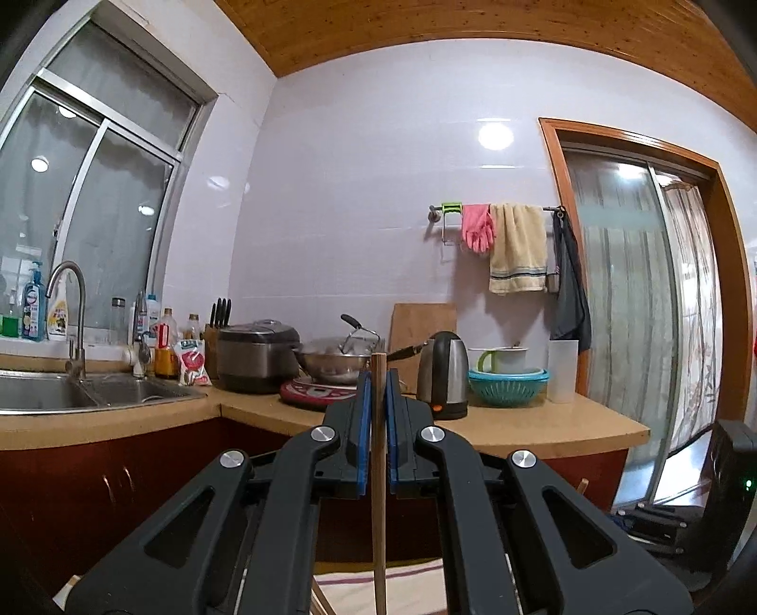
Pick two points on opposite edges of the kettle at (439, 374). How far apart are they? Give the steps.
Actual span ≈ 13.2 cm
Endpoints: (417, 374), (467, 375)
Span in the image = √((467 − 417)² + (375 − 374)²) = 50 px
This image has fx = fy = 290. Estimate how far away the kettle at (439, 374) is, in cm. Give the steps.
Depth = focal length × actual span ÷ span in the image = 290 × 13.2 ÷ 50 = 76.6 cm
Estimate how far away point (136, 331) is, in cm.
83.3
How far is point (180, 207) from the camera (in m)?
1.105
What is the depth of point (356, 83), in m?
1.420
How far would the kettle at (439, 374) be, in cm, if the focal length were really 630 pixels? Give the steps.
Depth = focal length × actual span ÷ span in the image = 630 × 13.2 ÷ 50 = 166.3 cm
